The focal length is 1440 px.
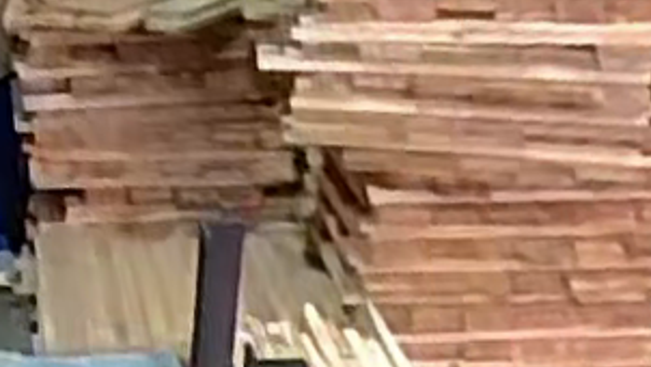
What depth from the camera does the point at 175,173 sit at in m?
2.77

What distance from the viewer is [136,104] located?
8.851ft

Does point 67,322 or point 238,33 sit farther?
point 238,33

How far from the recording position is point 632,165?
217.4 centimetres

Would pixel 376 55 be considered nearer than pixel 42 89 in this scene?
Yes

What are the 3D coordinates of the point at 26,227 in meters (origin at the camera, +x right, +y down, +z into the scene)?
(-0.593, 0.088, 2.817)

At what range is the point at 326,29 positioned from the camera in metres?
2.02

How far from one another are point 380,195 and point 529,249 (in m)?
0.26

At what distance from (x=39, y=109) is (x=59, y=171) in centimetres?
12.9

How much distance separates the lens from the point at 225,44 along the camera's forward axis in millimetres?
2631

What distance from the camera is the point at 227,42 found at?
8.623ft

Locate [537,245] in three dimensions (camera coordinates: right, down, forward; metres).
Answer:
(0.327, 0.095, 2.279)

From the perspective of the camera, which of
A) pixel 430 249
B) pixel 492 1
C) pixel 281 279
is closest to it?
pixel 492 1

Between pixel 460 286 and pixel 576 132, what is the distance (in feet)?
1.19

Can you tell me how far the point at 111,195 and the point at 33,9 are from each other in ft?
1.30

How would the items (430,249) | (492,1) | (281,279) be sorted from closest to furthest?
(492,1)
(430,249)
(281,279)

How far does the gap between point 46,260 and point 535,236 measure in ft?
2.81

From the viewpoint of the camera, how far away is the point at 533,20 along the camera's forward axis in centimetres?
199.0

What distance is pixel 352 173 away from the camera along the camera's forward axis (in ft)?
6.97

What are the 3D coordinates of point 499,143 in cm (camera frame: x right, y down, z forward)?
(24.3, -5.6, 207.0)

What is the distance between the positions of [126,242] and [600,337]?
854mm

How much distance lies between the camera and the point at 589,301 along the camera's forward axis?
2.34 metres

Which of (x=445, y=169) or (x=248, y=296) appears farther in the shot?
(x=248, y=296)
